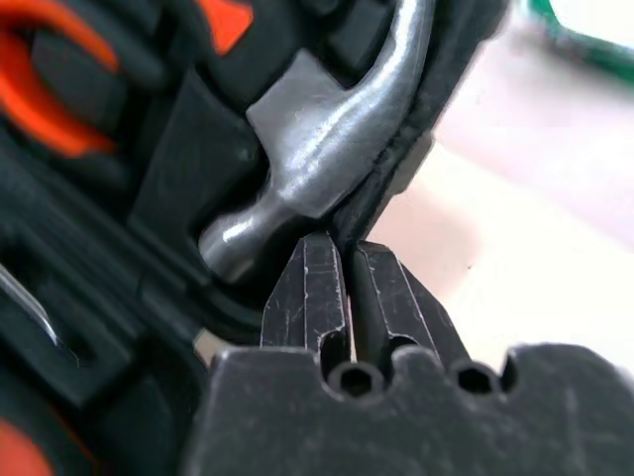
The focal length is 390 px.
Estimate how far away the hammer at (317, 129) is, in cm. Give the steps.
True size ≈ 3.4 cm
Endpoints: (270, 87), (366, 173)
Apparent size = sqrt((366 - 270)^2 + (173 - 87)^2) = 129 px
Depth = focal length * true size / apparent size = 390 * 3.4 / 129 = 10.3 cm
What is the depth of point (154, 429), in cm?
13.0
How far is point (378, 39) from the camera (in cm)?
9.3
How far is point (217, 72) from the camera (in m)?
0.106
